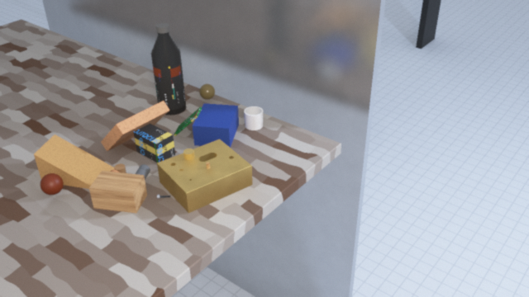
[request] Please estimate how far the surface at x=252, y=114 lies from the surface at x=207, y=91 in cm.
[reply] about 15.2 cm
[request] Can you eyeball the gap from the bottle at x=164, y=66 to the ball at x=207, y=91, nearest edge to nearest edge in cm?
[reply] about 4.3 cm
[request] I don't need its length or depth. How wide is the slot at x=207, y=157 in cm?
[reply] about 2.0 cm
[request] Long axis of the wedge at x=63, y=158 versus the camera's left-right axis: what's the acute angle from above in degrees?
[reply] about 14°
